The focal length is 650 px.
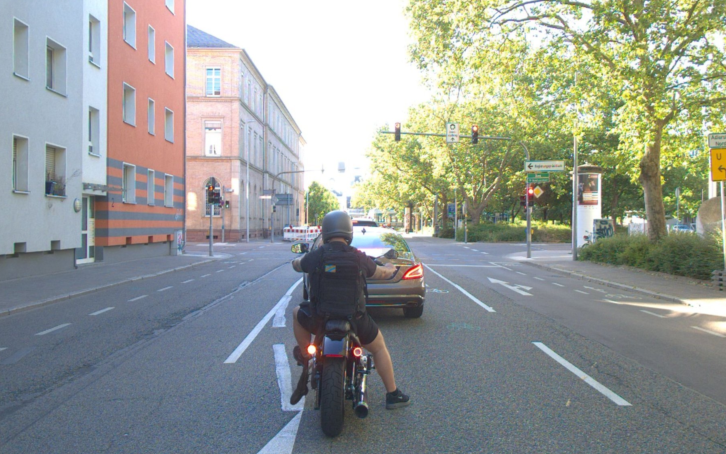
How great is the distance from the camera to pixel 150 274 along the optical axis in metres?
19.5

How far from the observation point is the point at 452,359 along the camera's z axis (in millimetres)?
7429

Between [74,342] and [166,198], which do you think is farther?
[166,198]

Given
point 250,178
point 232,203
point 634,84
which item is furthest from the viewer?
point 250,178

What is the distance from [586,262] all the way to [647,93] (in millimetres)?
7388

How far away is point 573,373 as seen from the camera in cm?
680

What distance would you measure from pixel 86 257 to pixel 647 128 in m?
17.8

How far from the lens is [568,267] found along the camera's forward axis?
73.9 feet

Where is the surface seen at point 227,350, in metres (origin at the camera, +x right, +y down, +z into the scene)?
(-1.64, 1.42, 7.90)

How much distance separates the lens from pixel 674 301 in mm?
13922

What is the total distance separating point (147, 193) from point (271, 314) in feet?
53.9

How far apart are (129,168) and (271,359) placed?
1917 cm

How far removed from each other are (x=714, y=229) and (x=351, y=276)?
16.1 meters

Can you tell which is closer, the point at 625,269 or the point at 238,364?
the point at 238,364

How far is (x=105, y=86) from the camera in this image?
21.8m

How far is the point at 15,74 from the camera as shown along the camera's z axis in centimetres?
1623

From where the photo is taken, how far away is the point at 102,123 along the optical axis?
21547 millimetres

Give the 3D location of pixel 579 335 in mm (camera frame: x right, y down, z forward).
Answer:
(3079, 1462, 9233)

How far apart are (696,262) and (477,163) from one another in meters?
35.1

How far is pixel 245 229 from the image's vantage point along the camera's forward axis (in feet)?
167

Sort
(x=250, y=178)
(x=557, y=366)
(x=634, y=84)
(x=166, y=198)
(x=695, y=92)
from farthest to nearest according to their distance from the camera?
(x=250, y=178), (x=166, y=198), (x=695, y=92), (x=634, y=84), (x=557, y=366)

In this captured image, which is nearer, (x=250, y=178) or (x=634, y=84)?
(x=634, y=84)

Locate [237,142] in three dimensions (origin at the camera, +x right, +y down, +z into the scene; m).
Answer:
(-9.24, -5.96, 48.19)
